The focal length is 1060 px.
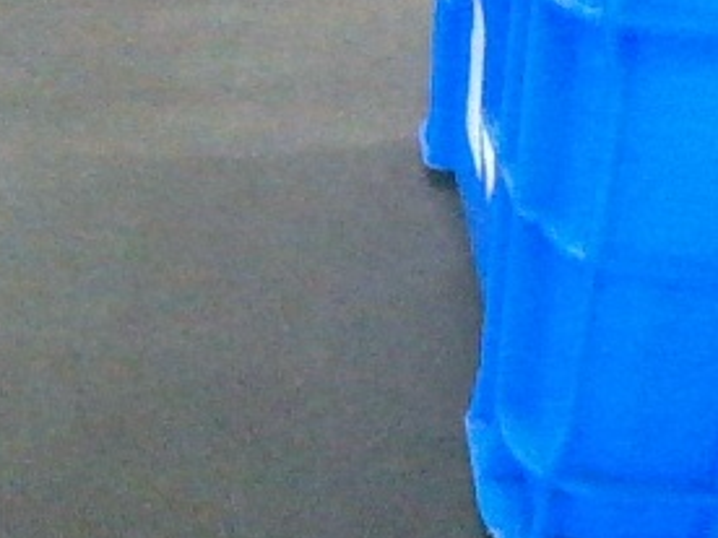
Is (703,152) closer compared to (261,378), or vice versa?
(703,152)

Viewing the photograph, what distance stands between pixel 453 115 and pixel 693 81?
0.28 metres

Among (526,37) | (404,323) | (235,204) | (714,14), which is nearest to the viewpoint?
(714,14)

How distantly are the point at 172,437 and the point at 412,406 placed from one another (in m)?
0.07

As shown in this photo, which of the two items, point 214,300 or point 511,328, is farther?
point 214,300

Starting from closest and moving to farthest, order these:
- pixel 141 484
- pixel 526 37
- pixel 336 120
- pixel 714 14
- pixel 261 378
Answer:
pixel 714 14 < pixel 526 37 < pixel 141 484 < pixel 261 378 < pixel 336 120

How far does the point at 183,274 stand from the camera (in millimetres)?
401

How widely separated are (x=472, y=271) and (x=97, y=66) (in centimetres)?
34.3

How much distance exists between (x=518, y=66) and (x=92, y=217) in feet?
0.84

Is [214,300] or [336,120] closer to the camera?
[214,300]

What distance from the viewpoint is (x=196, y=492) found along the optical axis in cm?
28.6

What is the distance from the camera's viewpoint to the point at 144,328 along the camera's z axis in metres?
0.36

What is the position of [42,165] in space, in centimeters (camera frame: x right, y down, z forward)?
(-15.1, -4.9, 50.4)

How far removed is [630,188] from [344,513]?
0.12 metres

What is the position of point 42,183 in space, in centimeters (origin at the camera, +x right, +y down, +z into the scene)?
(-14.5, -3.9, 48.3)

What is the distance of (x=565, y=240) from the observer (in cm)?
22.0

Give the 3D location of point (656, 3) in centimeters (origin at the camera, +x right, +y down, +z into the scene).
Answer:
(5.1, -4.5, 18.8)

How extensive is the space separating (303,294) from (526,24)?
17.6cm

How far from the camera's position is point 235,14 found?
0.78 metres

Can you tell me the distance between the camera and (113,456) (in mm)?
299

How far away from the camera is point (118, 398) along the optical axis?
1.066 ft

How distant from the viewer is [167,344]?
35.4 centimetres

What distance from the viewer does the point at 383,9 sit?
80.9 centimetres
